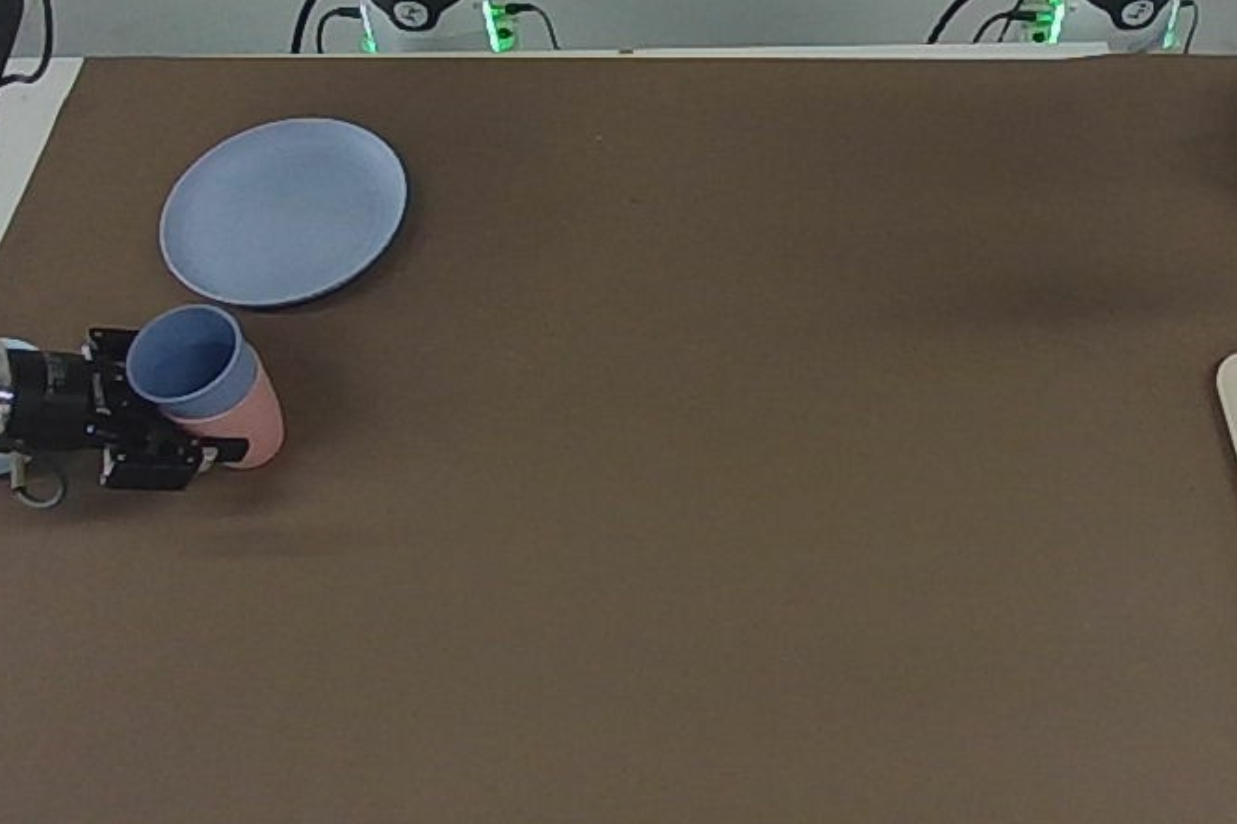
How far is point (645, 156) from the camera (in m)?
1.165
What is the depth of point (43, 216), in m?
1.101
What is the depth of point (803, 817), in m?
0.805
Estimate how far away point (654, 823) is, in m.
0.801
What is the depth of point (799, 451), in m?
0.970
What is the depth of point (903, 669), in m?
0.868
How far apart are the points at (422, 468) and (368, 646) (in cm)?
15.0
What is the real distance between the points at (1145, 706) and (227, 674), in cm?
69.0
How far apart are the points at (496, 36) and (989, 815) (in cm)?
100.4
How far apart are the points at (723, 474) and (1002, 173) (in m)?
0.436
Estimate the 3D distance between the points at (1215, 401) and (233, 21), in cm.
171.8
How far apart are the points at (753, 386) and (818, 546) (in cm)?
15.8
